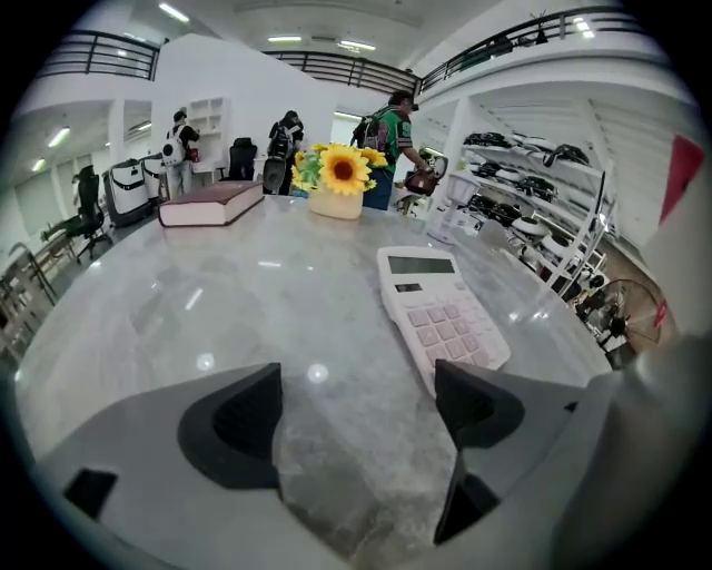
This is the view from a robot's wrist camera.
Is the calculator located at (439, 312) nearer to the camera than the spot at (258, 341), or the other way round? -> the spot at (258, 341)
Please compare the spot at (494, 164) and the spot at (235, 176) and say which is nearer to the camera. -> the spot at (494, 164)
How far away does the spot at (275, 202) sit from the point where this was shot? -> 0.381 m
